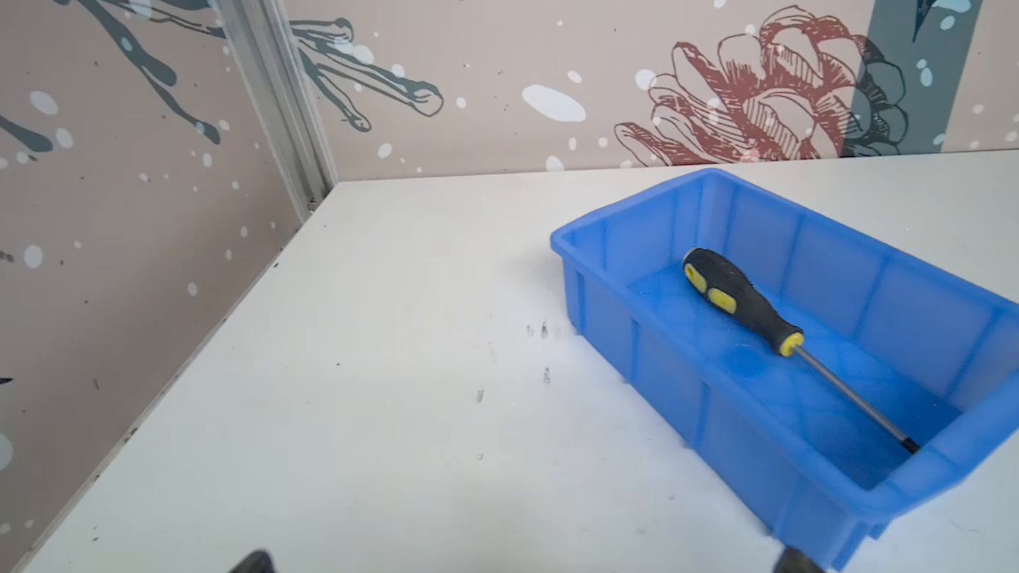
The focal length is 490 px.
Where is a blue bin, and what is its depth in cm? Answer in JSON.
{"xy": [954, 358], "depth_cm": 22.9}
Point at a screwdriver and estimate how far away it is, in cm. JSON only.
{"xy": [710, 272], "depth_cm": 29.9}
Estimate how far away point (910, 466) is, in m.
0.160
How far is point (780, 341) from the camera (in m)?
0.264
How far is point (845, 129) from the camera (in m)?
0.473
